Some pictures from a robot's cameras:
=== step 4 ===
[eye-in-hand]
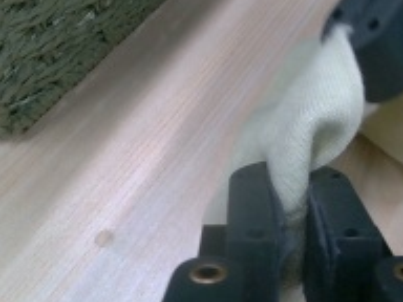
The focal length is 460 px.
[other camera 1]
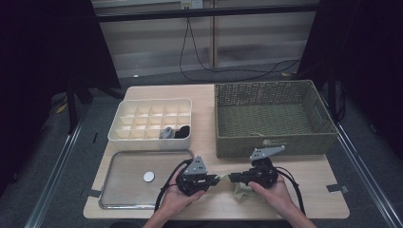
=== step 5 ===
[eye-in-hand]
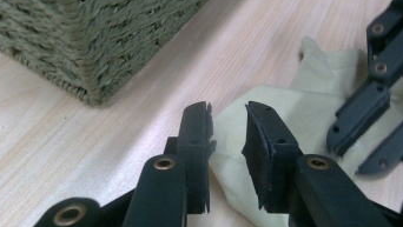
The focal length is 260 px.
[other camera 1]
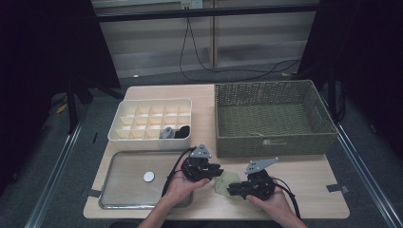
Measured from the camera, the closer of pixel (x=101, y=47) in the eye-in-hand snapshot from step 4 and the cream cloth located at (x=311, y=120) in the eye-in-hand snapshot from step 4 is the cream cloth located at (x=311, y=120) in the eye-in-hand snapshot from step 4.
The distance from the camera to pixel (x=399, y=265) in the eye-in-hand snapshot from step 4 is 70 mm.
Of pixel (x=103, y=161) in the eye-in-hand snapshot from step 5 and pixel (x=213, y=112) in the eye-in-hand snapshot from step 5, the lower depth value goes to pixel (x=103, y=161) in the eye-in-hand snapshot from step 5.
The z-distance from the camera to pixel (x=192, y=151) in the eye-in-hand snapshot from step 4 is 172 mm.
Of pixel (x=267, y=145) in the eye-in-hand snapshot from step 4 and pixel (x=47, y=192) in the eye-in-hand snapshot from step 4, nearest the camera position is pixel (x=267, y=145) in the eye-in-hand snapshot from step 4.
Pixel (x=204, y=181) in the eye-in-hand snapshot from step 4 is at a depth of 164 mm.
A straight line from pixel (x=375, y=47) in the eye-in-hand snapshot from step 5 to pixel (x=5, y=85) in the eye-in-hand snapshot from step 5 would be 203 mm long.
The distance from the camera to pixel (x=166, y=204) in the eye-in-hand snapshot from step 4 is 158 mm.
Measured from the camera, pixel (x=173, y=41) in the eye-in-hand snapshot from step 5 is 182 mm away.
